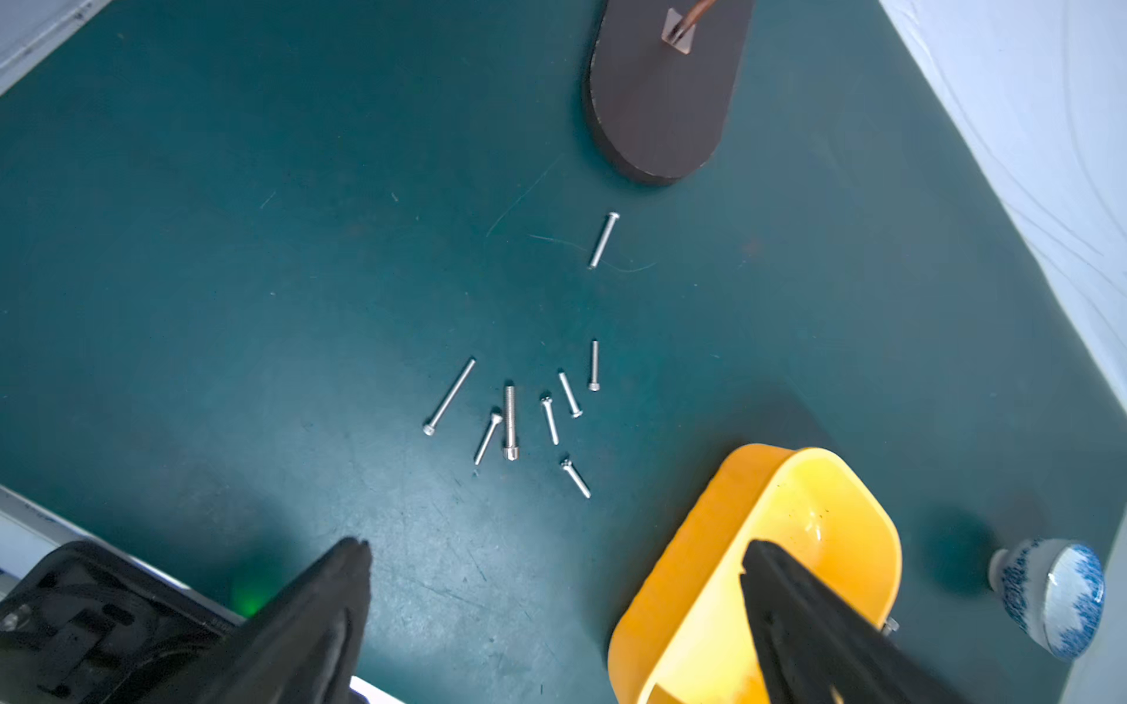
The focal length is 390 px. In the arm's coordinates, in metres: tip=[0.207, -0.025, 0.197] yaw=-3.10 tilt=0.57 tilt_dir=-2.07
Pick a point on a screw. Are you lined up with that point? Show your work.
Screw: at (428, 426)
Spot straight below the gripper: (474, 423)
Offset right in the image ≈ -0.030 m
Offset up in the image ≈ 0.000 m
Image right, in the arm's axes = (cos(yaw), sin(yaw)) = (cos(-3.10), sin(-3.10)) = (-0.999, -0.042)
Image up, in the arm's axes = (-sin(yaw), cos(yaw)) = (0.042, -0.999)
Move = offset right × image right + offset up × image up = -0.030 × (-0.999, -0.042) + 0.000 × (0.042, -0.999) = (0.030, 0.001) m
Goal = tip + move = (0.207, -0.025) + (0.030, 0.001) = (0.237, -0.024) m
Length of the move = √(0.030² + 0.001²) = 0.030 m
Lined up (within 0.02 m)? 0.030 ≥ 0.02, so no
